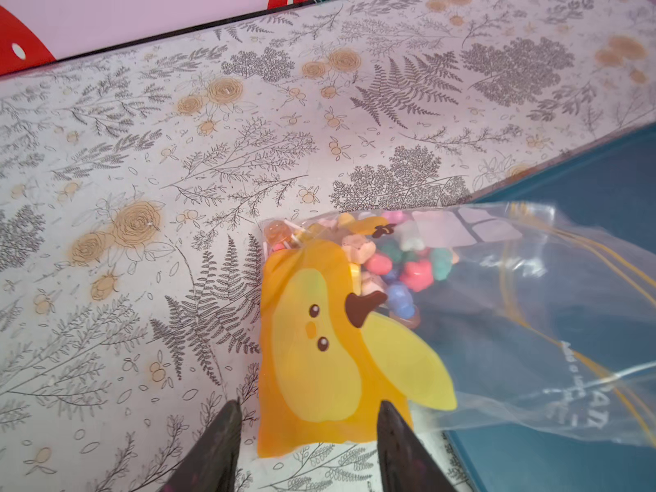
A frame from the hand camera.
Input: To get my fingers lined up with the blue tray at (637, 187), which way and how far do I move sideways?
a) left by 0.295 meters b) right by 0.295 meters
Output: b
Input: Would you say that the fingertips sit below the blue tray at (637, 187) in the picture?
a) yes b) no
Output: a
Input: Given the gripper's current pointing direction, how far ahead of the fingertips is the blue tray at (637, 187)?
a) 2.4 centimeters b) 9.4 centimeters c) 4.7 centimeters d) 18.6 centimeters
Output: d
